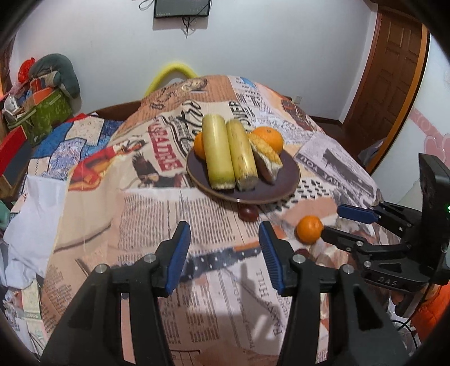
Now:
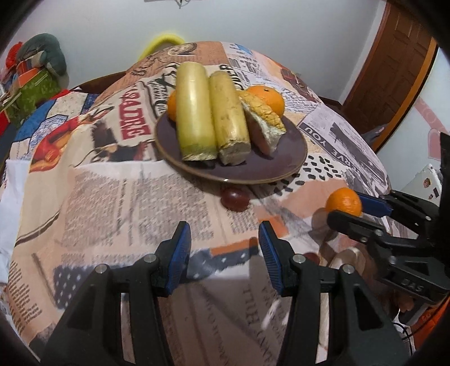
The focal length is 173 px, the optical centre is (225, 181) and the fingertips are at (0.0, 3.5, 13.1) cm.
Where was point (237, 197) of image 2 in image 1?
[250, 212]
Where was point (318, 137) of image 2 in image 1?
[311, 164]
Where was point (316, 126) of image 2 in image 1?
[310, 155]
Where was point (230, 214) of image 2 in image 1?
[245, 224]
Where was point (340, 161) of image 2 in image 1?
[329, 182]
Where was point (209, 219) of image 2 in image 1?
[231, 228]
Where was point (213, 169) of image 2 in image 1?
[233, 194]
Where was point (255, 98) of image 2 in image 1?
[260, 140]
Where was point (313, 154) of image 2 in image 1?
[306, 178]
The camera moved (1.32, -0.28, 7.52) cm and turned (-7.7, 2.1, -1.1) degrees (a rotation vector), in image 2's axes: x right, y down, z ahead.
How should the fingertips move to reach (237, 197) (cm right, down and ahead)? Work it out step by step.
Match in image 1: (250, 212)
Lens distortion: small
Without the rotation = (250, 212) rotated by (7.7, -2.1, 1.1) degrees = (243, 189)
Shift in y = 189 − 197 = -8 px, too small to triangulate
Estimated depth ≈ 15.5 cm
Right of the camera = (x − centre x) × depth ÷ focal length = (237 − 225) × 15.5 ÷ 173 = 1.1 cm
Down from the camera = (y − centre y) × depth ÷ focal length = (197 − 181) × 15.5 ÷ 173 = 1.4 cm
From the fingertips = (right, down, depth) − fingertips = (1.1, 1.4, 15.5) − (0.0, 3.5, 13.1) = (1.1, -2.1, 2.4) cm
Is that point where the fingertips would close? no
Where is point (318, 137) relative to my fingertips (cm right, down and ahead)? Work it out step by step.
Match in image 1: (311, 164)
Lens distortion: too large to triangulate
Estimated depth ≈ 25.2 cm
Right of the camera ≈ 15.5 cm
Down from the camera ≈ -7.4 cm
From the fingertips = (right, down, depth) − fingertips = (15.5, -7.4, 25.2) − (0.0, 3.5, 13.1) = (15.5, -10.9, 12.1) cm
Is that point where the fingertips would close? no
